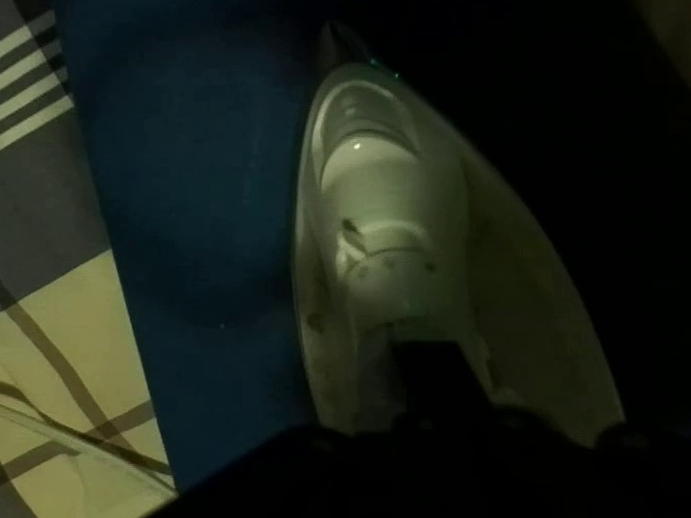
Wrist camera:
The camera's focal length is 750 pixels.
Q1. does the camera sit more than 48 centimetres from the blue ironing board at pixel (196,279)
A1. no

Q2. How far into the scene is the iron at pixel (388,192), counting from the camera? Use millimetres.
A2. 219 millimetres

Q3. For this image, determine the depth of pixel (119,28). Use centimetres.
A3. 29.8 centimetres

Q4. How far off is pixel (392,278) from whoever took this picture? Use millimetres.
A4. 199 millimetres

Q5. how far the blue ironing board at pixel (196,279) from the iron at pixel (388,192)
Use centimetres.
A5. 13.3 centimetres

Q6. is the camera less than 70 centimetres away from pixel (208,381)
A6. yes

